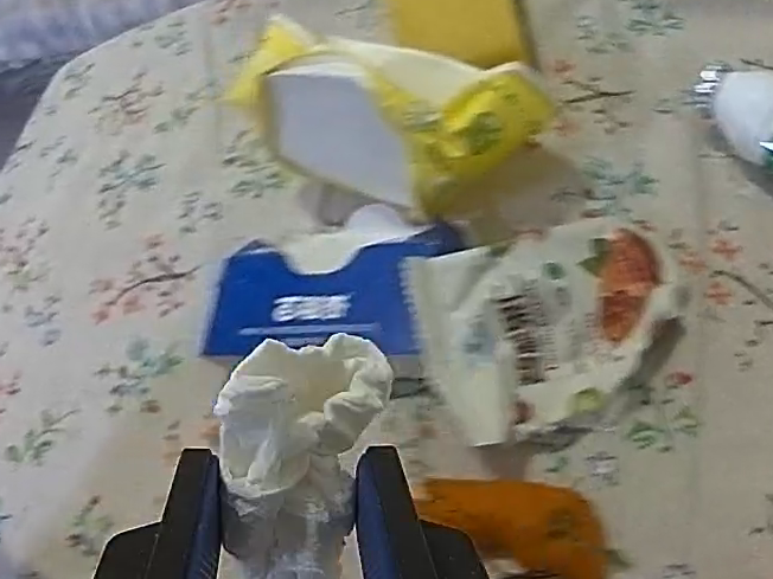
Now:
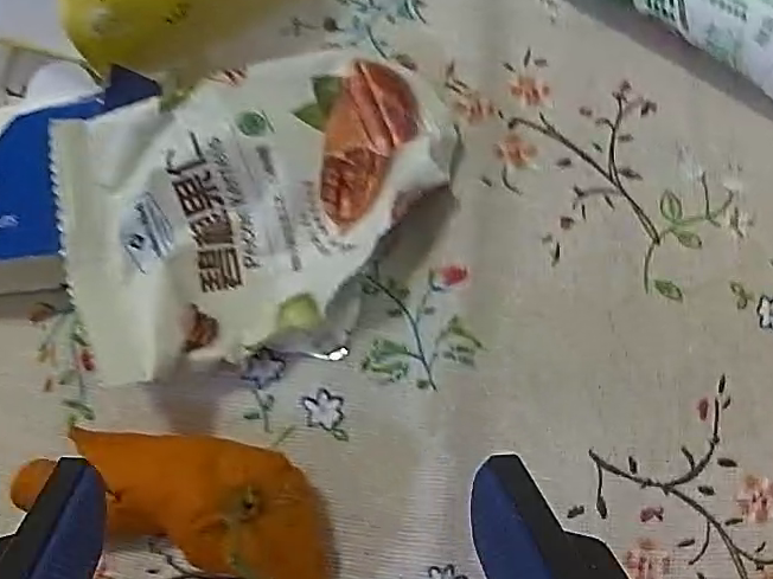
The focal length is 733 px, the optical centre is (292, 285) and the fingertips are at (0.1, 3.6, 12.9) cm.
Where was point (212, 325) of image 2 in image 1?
[528, 408]
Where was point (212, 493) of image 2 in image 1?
[538, 517]
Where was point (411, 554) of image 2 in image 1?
[658, 558]
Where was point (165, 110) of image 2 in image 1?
[490, 257]
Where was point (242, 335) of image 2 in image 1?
[548, 416]
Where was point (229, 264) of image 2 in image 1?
[538, 367]
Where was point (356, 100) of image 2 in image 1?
[619, 256]
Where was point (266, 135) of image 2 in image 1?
[563, 279]
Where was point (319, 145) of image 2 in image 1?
[596, 287]
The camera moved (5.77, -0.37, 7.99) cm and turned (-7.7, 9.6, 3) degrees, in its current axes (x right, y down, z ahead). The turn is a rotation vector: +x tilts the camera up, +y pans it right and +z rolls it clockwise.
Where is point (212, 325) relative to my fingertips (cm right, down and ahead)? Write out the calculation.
Match in image 1: (528, 408)
Lens distortion: too large to triangulate
Depth ~ 16.3 cm
Right of the camera = (x - centre x) * depth / focal length = (212 - 292) * 16.3 / 733 = -1.8 cm
Down from the camera = (y - centre y) * depth / focal length = (325 - 285) * 16.3 / 733 = 0.9 cm
Offset = (right, down, depth) - fingertips = (-1.8, 0.9, 16.3) - (0.1, 3.6, 12.9) = (-1.9, -2.7, 3.4) cm
Is that point where the fingertips would close? no
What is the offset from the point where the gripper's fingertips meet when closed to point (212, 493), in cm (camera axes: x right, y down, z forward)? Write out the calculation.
Match in image 1: (538, 517)
Lens distortion: too large to triangulate
Depth ~ 14.0 cm
Right of the camera = (x - centre x) * depth / focal length = (212 - 292) * 14.0 / 733 = -1.5 cm
Down from the camera = (y - centre y) * depth / focal length = (493 - 285) * 14.0 / 733 = 4.0 cm
Offset = (right, down, depth) - fingertips = (-1.5, 4.0, 14.0) - (0.1, 3.6, 12.9) = (-1.6, 0.4, 1.1) cm
Is that point where the fingertips would close? maybe
